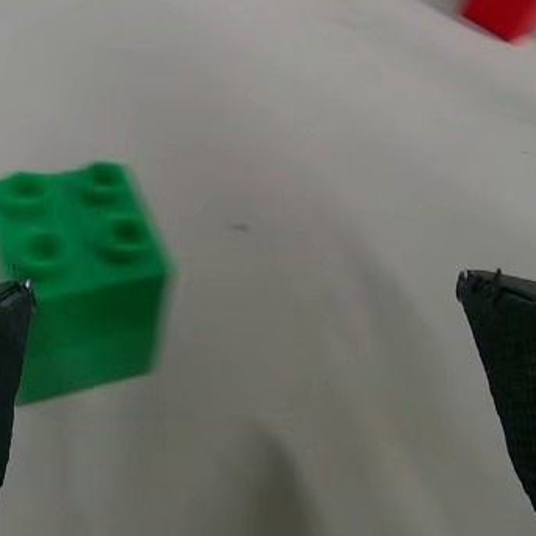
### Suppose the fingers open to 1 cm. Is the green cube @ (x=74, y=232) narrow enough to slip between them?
No.

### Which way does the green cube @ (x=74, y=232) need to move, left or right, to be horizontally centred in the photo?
Right.

